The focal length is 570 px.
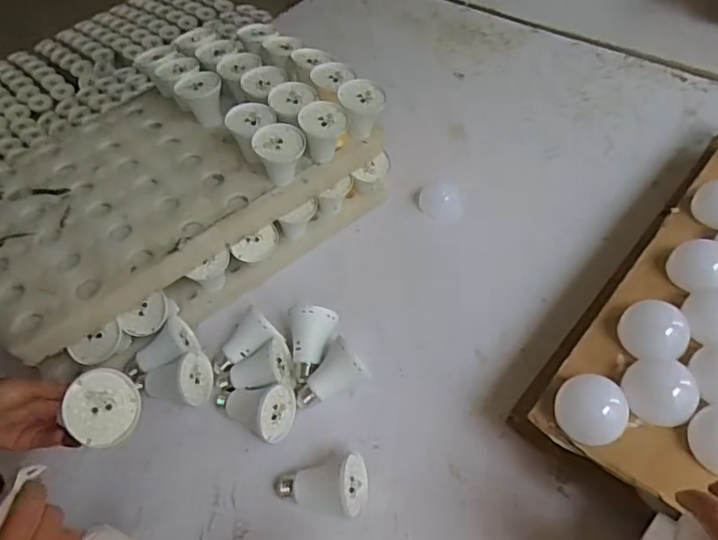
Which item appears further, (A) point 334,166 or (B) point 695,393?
(A) point 334,166

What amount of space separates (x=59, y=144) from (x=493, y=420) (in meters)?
0.768

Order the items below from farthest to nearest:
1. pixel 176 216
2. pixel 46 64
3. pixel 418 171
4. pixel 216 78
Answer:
1. pixel 46 64
2. pixel 418 171
3. pixel 216 78
4. pixel 176 216

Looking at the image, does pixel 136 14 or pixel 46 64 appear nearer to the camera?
pixel 46 64

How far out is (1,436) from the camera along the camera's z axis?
1.815ft

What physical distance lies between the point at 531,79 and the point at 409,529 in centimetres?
87.1

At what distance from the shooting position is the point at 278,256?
33.53 inches

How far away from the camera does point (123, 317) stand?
0.717 m

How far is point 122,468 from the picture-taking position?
685 mm

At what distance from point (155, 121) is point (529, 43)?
78.0 centimetres

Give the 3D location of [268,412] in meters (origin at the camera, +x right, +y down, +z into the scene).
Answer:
(-0.103, 0.162, 0.650)

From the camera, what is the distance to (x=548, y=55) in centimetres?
116.4

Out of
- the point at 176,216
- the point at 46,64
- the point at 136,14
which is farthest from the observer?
the point at 136,14

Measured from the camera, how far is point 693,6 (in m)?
1.206

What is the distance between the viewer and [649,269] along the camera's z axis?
25.70 inches

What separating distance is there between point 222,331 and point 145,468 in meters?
0.202

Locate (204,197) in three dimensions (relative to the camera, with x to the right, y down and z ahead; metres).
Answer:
(-0.210, -0.098, 0.778)

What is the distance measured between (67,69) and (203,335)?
1.548m

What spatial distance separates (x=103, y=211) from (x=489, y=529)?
0.623 meters

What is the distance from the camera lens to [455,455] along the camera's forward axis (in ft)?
2.099

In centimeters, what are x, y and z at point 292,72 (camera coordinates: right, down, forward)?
(-10.3, -30.9, 89.3)

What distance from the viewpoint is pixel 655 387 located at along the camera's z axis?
21.40 inches

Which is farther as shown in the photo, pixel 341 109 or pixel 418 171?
pixel 418 171
